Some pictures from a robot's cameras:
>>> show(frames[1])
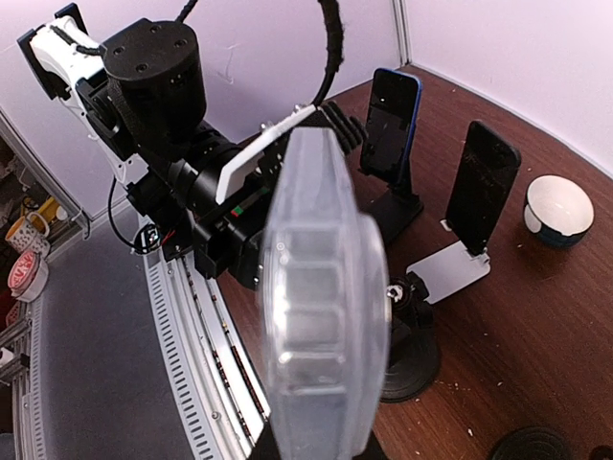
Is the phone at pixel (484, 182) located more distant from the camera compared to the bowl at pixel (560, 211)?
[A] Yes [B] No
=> B
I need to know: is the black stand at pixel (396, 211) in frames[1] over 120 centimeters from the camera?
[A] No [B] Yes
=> A
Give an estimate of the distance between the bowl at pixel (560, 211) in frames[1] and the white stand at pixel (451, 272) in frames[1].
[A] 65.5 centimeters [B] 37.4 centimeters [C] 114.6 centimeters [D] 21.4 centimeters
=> D
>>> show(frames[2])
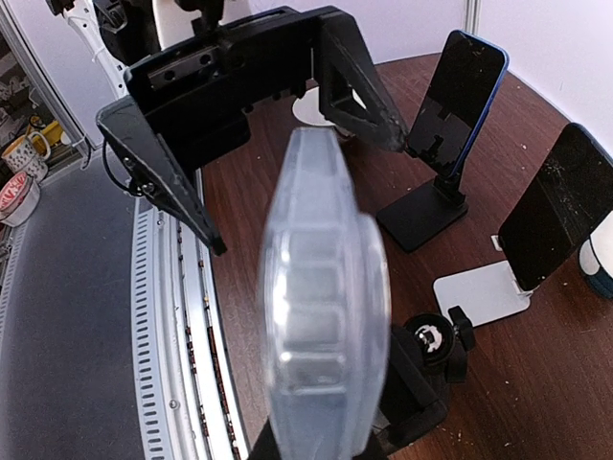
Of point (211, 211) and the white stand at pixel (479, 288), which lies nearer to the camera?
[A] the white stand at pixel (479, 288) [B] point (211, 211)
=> A
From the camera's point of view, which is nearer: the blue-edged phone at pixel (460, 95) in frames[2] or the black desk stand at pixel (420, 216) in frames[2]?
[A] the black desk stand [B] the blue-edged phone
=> B
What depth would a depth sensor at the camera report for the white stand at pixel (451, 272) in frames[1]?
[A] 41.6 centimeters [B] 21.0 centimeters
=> A
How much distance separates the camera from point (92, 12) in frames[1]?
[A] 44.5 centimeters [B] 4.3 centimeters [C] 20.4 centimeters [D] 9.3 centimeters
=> A
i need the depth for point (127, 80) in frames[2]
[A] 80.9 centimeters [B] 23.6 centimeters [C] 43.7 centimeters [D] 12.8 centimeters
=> D
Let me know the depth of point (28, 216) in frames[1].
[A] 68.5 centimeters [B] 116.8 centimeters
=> A
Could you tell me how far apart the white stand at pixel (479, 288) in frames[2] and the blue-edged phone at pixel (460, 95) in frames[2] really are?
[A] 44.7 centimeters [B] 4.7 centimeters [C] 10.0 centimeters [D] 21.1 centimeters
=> D
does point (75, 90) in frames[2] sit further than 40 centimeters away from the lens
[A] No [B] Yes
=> B
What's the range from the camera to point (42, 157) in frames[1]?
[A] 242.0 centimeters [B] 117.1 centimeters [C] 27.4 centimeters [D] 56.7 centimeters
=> D
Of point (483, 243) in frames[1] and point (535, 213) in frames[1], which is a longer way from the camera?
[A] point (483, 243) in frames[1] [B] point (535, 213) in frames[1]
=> B
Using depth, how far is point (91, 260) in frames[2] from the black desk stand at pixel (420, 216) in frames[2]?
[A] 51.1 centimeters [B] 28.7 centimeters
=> A
